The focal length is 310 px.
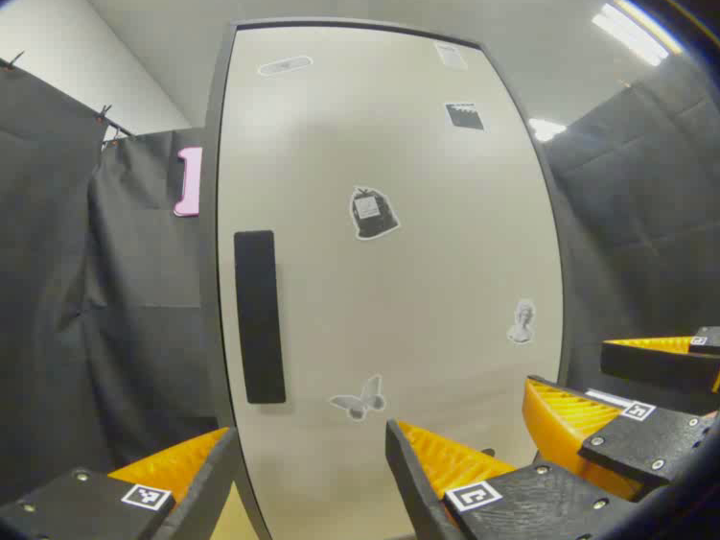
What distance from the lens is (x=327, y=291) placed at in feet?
0.858

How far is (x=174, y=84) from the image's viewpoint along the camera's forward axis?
1928 mm

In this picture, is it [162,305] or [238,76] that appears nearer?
[238,76]

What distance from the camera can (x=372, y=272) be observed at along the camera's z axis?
26.9 cm

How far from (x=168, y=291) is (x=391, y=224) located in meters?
0.954

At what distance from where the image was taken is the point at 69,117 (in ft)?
2.273

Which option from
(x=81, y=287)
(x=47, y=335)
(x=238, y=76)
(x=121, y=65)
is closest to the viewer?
(x=238, y=76)

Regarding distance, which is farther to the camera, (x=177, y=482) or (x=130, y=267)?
(x=130, y=267)

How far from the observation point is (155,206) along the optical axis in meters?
0.984

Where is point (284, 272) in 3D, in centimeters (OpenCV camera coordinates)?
(-6.5, 0.3, 25.7)

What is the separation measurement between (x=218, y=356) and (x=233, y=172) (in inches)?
7.75

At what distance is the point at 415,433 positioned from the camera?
12.4 centimetres

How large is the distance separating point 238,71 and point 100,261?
101.9 cm

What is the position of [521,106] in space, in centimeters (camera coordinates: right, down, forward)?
(23.3, -24.5, 32.2)

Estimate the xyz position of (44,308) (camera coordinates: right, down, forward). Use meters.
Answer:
(-1.003, 0.149, 0.586)

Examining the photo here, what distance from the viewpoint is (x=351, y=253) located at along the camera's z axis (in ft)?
0.879

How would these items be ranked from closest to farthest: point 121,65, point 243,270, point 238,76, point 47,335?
point 243,270, point 238,76, point 47,335, point 121,65

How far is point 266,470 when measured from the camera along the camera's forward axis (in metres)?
0.236

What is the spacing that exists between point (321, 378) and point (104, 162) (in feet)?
4.730

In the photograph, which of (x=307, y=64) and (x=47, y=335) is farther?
(x=47, y=335)

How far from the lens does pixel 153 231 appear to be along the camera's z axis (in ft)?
3.131

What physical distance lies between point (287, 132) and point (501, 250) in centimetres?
25.4

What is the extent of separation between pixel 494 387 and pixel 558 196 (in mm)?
258
